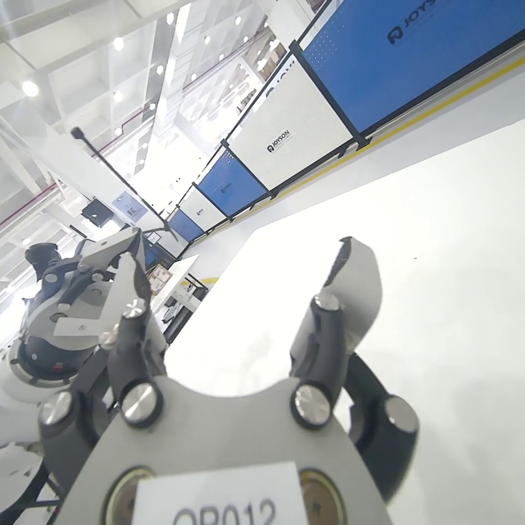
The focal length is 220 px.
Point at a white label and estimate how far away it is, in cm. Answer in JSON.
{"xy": [264, 494], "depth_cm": 4.4}
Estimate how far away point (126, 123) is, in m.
4.92
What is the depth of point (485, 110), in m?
1.37
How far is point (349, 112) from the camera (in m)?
2.06
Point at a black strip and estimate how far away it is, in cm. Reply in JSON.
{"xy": [295, 48], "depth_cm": 195.0}
